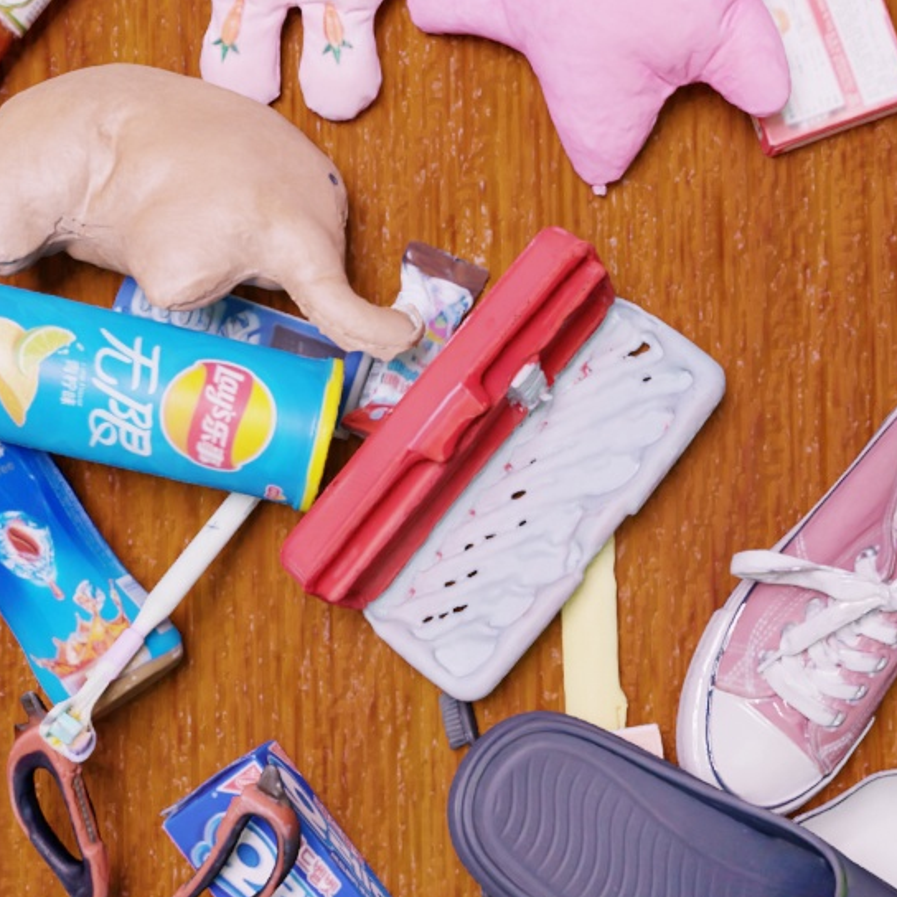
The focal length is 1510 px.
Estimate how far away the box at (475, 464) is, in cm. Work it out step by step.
Edges: (642, 308), (376, 634)
True span: about 19.0 cm
Apparent span = sqrt((642 - 376)^2 + (634 - 308)^2) = 421 px
Depth = focal length * true span / apparent span = 1510 * 19.0 / 421 = 68.1 cm
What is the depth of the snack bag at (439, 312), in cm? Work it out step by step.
Edges: (438, 248), (364, 435)
True span: about 9.7 cm
Apparent span = sqrt((438 - 364)^2 + (435 - 248)^2) = 201 px
Depth = focal length * true span / apparent span = 1510 * 9.7 / 201 = 72.9 cm
